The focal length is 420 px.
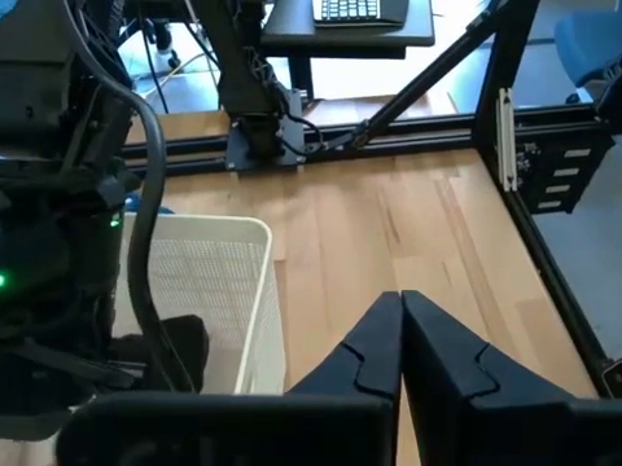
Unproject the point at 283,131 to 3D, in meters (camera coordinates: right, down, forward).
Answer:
(-0.042, -0.161, 0.672)

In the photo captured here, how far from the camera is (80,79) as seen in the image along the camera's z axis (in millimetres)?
242

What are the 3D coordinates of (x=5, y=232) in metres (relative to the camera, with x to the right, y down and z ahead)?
(-0.138, 0.000, 0.202)

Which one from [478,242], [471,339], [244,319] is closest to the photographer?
[471,339]

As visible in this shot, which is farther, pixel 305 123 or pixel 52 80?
pixel 305 123

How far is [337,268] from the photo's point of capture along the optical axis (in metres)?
0.552

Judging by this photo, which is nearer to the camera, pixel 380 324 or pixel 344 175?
pixel 380 324

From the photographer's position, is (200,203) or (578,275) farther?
(578,275)

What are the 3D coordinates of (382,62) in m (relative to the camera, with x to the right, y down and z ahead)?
(0.157, -0.370, 0.901)

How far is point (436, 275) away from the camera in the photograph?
1.744ft

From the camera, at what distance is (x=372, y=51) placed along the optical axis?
832 millimetres

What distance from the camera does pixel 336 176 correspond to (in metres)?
0.664

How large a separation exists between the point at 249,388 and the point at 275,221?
13.73 inches

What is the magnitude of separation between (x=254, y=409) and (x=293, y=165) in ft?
2.112

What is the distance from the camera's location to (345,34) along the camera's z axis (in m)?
0.821

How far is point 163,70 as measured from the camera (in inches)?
96.63

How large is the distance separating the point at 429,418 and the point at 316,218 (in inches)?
21.30

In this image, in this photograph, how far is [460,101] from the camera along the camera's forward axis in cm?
73.1

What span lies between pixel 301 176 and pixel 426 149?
0.699 ft

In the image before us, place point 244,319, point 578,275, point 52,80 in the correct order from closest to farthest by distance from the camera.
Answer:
point 52,80, point 244,319, point 578,275

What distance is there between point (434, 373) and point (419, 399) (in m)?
0.015

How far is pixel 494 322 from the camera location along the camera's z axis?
481 millimetres

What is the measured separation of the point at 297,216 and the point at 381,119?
199mm
